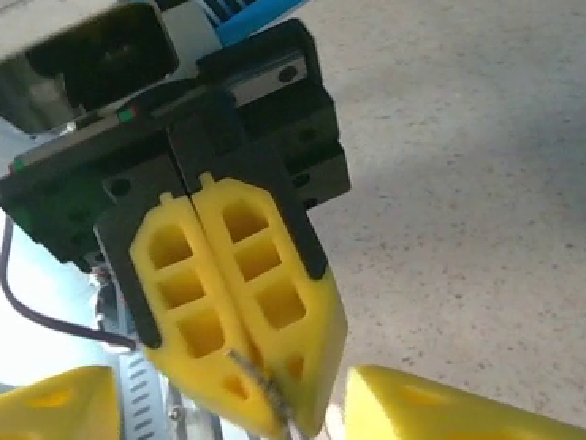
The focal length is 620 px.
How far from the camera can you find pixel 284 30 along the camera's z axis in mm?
181

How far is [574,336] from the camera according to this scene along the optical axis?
15.18 inches

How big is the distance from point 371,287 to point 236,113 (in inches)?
12.36

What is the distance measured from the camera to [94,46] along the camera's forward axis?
0.122 metres

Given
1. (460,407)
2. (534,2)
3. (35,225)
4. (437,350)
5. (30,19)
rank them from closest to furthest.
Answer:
(460,407) → (30,19) → (35,225) → (437,350) → (534,2)

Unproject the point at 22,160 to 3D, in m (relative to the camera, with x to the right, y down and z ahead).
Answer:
(-0.077, -0.017, 0.169)

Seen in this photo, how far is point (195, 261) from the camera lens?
0.155m

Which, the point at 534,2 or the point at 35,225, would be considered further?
the point at 534,2

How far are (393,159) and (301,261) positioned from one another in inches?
14.42

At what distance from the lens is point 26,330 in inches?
25.00

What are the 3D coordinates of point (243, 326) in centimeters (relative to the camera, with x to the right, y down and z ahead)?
(-1.2, 2.6, 15.3)

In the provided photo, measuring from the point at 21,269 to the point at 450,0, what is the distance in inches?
21.01

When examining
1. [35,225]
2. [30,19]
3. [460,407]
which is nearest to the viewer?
[460,407]

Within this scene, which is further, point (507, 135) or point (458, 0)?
point (458, 0)

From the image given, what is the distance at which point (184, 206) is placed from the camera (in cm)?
15.9

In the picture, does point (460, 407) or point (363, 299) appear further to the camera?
point (363, 299)

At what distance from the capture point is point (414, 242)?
464mm

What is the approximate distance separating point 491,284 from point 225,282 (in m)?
0.305

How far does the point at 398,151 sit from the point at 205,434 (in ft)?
0.871

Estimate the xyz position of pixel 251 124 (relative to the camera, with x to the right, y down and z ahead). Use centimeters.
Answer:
(-1.3, -2.9, 18.5)

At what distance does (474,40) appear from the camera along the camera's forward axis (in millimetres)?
524

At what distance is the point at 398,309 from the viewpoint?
1.462ft

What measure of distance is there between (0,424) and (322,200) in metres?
0.159
